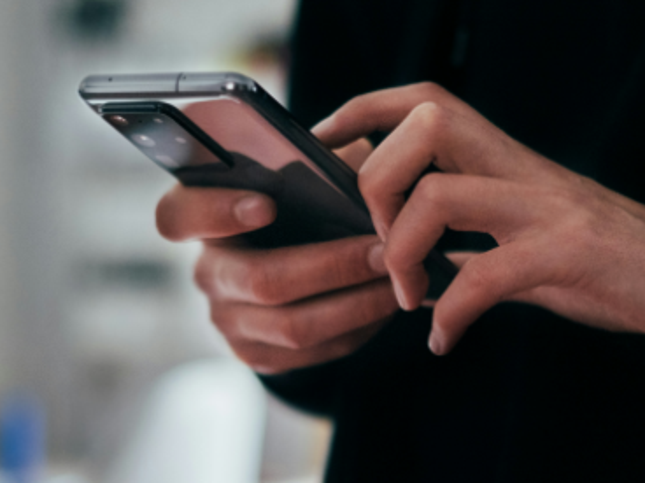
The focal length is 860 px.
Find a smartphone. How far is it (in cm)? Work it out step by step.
Location: (244, 153)
Edges: (90, 76), (454, 275)
Span in the image = sqrt((454 - 90)**2 + (275 - 76)**2) = 415 px
Real span ~ 14.5 cm
Depth = focal length * real span / span in the image = 860 * 14.5 / 415 = 30.0 cm
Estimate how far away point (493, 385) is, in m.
0.411
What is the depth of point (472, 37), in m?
0.438
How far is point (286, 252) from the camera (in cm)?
35.2
